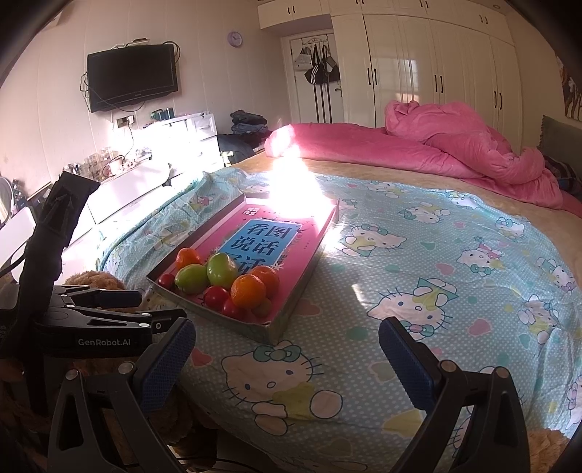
far object point (350, 400) vs point (454, 253):
Point (454, 253)
more distant: point (144, 275) or point (180, 330):
Point (144, 275)
point (168, 260) camera distance:
331 millimetres
estimated depth of point (371, 358):
199 millimetres
camera-to-point (436, 410) distance:
43 millimetres
distance point (168, 260) to point (371, 358):
327 millimetres
